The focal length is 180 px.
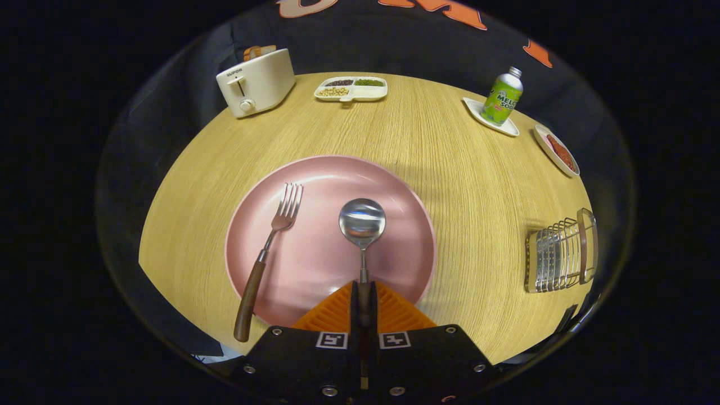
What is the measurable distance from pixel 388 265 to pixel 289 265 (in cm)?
10.2

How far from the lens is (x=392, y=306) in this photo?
0.334ft

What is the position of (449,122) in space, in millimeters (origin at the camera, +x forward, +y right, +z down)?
(283, 160, -189)

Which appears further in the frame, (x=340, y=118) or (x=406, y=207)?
(x=340, y=118)

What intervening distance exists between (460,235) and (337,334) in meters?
0.177

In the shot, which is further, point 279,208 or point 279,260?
point 279,208

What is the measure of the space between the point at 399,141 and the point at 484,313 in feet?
0.954

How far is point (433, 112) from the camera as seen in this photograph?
0.974 ft

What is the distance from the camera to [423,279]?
0.152 meters

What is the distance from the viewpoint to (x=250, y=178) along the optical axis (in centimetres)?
23.1

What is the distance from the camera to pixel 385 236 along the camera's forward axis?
18.4cm

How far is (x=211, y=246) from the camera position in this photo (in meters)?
0.185

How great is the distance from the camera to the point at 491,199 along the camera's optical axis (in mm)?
208

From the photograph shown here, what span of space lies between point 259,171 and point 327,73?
18.56 inches

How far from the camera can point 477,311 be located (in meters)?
0.147

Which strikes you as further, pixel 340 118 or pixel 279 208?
pixel 340 118

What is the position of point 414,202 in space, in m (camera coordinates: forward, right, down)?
(0.181, 0.051, -0.008)
